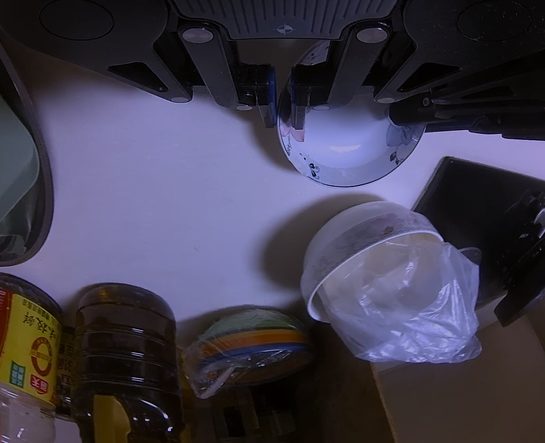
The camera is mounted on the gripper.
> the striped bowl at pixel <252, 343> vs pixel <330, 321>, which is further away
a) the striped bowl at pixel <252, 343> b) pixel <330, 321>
a
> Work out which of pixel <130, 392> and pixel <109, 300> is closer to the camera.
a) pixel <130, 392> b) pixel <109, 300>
a
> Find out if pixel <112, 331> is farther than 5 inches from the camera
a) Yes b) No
a
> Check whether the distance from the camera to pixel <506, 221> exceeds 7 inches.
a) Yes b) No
a
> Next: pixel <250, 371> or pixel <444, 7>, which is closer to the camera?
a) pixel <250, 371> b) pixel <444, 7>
b
